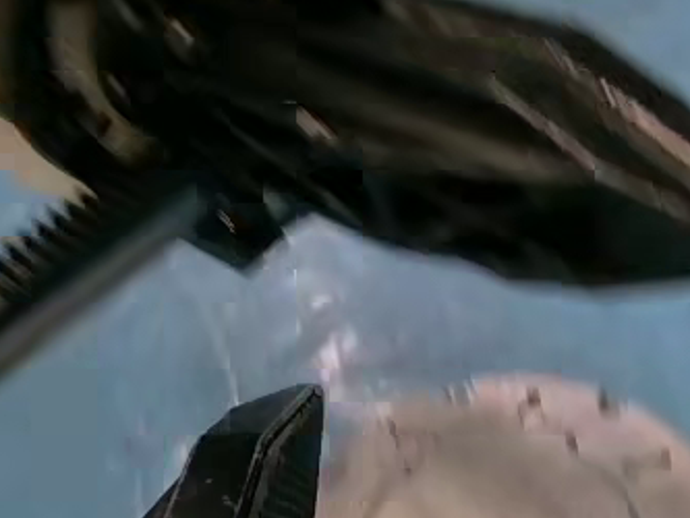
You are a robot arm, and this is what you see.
(1) Is point 127,415 nearer than 15 cm to the camera or not? Write 1 for yes and 0 for no.
Solution: 0
(2) Is point 463,347 nearer than 36 cm to the camera or not? Write 1 for yes and 0 for no.
Solution: 1
(3) Is point 606,69 nearer than 4 cm to the camera or not? Write 1 for yes and 0 for no.
Solution: 0
